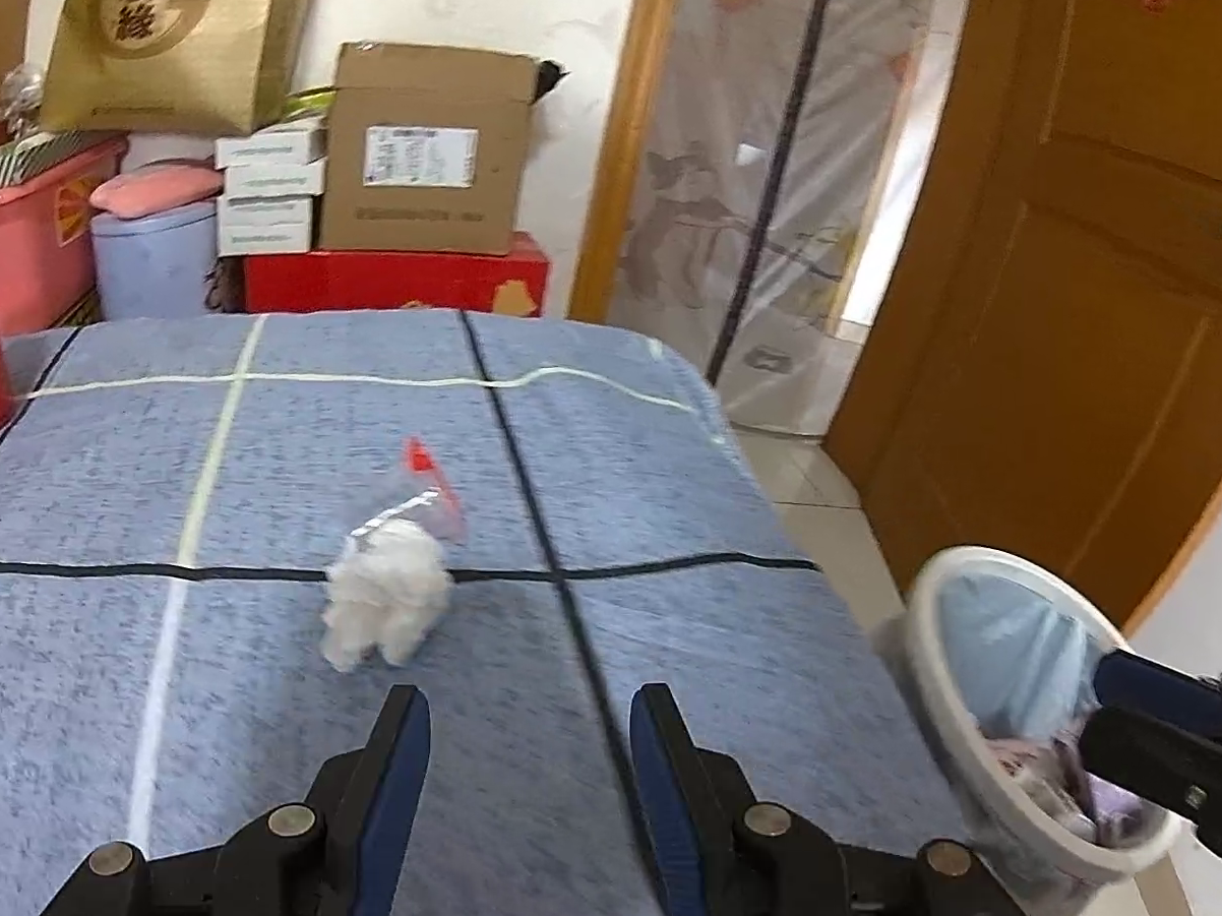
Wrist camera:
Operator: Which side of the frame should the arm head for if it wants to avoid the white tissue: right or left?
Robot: right
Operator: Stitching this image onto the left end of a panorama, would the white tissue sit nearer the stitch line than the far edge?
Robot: no
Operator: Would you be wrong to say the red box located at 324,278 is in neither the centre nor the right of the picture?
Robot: no
